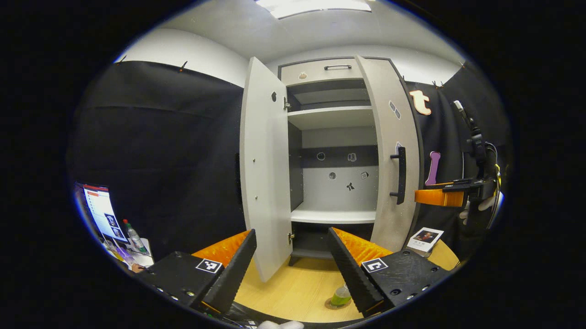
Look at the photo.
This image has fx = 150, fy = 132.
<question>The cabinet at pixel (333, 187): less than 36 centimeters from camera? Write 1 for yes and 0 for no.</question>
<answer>0</answer>
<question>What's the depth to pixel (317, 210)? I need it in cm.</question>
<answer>Somewhere near 60.6 centimeters.</answer>
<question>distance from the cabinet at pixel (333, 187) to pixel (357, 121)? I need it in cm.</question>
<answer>Looks like 38.5 centimeters.</answer>
